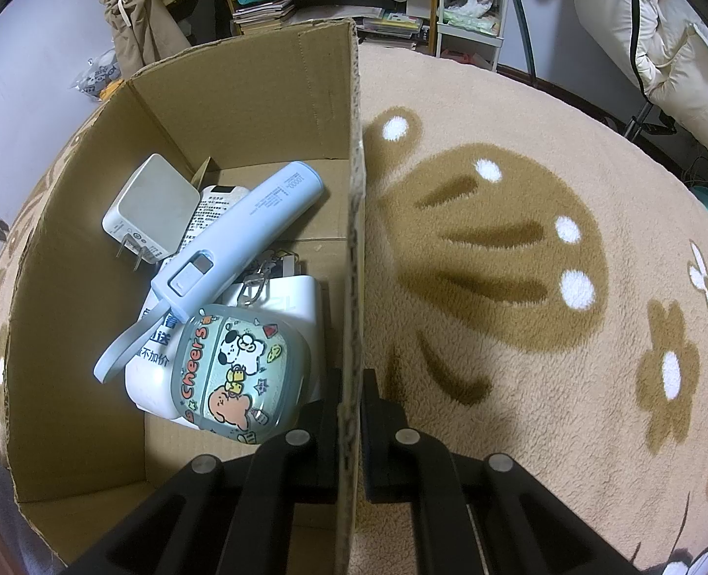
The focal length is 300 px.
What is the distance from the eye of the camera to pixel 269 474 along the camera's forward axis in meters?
0.059

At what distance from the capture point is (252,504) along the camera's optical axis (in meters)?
0.050

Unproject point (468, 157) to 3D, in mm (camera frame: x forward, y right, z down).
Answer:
(204, 87, -99)

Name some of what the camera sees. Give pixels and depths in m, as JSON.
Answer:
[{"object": "tan fleece rug", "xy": [522, 137], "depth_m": 0.215}, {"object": "pale blue tube-shaped power bank", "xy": [248, 228], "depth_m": 0.139}, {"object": "plain brown cardboard box", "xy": [263, 103], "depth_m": 0.156}]

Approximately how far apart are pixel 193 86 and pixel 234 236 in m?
0.106

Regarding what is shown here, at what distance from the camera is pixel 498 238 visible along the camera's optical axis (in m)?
0.176

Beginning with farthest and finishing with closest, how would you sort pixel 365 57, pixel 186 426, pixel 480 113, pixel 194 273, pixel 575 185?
pixel 365 57 > pixel 480 113 > pixel 575 185 > pixel 186 426 > pixel 194 273

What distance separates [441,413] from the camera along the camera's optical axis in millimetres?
141

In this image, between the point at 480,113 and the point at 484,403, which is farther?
the point at 480,113

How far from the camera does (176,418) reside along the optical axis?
0.129 meters

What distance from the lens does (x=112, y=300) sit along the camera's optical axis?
0.441 ft

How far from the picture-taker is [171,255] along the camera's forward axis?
152mm

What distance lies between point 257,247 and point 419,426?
122 mm

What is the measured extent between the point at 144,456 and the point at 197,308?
12.4 cm

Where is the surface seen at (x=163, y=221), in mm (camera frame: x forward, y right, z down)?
(146, -109, -39)

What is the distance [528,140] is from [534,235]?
0.355 ft

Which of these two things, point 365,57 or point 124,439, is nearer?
point 124,439

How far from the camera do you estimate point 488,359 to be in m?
0.150
